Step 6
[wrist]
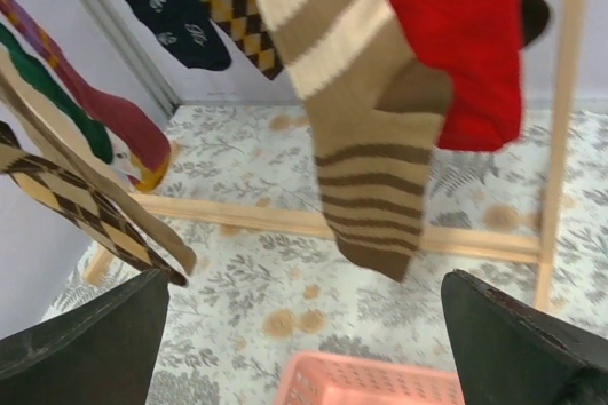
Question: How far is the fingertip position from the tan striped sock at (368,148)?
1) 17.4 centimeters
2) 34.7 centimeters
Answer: 1

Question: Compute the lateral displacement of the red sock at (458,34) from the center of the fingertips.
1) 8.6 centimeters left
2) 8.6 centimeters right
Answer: 2

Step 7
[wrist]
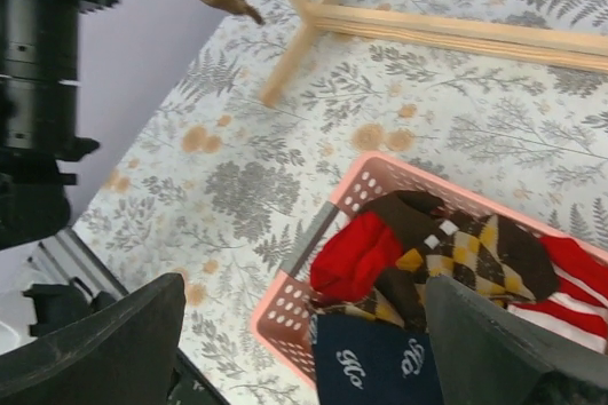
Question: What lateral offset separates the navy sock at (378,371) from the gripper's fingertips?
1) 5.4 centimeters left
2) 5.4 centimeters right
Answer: 2

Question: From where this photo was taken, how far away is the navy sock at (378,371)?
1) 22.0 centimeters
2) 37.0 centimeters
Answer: 2

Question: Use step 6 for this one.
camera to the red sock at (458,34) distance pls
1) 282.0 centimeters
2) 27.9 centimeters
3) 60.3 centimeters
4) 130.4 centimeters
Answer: 2

